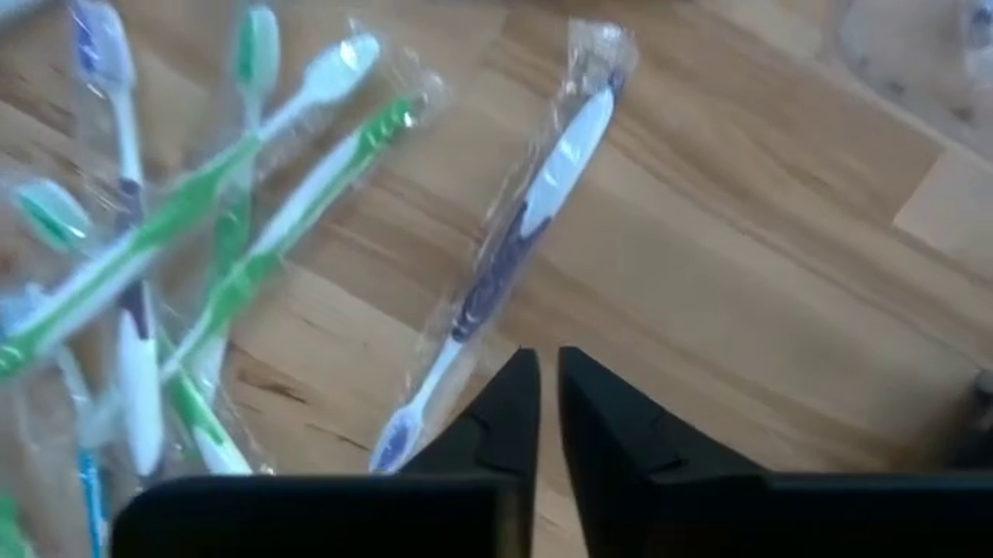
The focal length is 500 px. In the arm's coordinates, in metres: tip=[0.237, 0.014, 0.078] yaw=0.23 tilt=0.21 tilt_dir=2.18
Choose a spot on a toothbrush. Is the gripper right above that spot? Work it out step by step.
Toothbrush: pixel (556, 179)
Spot straight below the gripper: (551, 287)
Offset right in the image ≈ 0.001 m
Offset up in the image ≈ 0.042 m
Image right, in the arm's axes = (cos(yaw), sin(yaw)) = (cos(0.23), sin(0.23)) = (0.974, 0.228)
Image up, in the arm's axes = (-sin(yaw), cos(yaw)) = (-0.228, 0.974)
Move = offset right · image right + offset up · image up = 0.001 · (0.974, 0.228) + 0.042 · (-0.228, 0.974) = (-0.009, 0.041) m
Target = tip + move = (0.237, 0.014) + (-0.009, 0.041) = (0.228, 0.055) m
Length of the move = √((-0.009)² + 0.041²) = 0.042 m
Lined up (within 0.02 m)? 0.042 ≥ 0.02, so no
